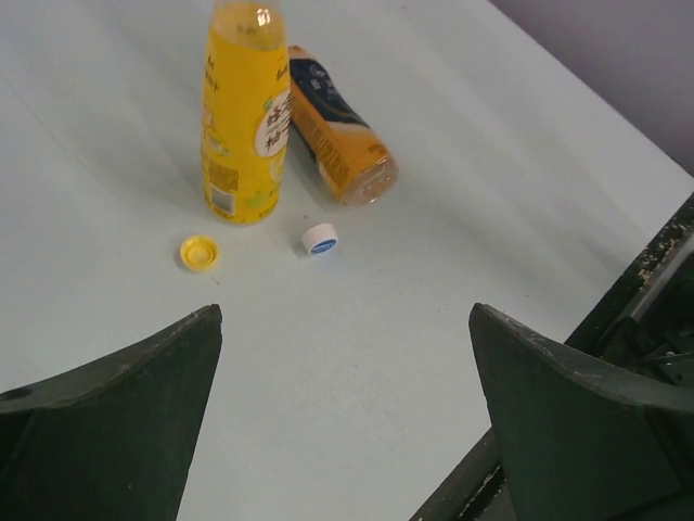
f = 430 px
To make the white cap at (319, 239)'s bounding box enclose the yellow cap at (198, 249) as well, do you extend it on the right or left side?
left

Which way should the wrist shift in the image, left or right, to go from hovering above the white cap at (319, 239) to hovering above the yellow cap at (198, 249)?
left

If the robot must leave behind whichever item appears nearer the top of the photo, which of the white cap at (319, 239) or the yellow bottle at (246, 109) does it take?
the white cap

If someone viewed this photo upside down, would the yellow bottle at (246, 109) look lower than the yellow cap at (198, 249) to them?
yes

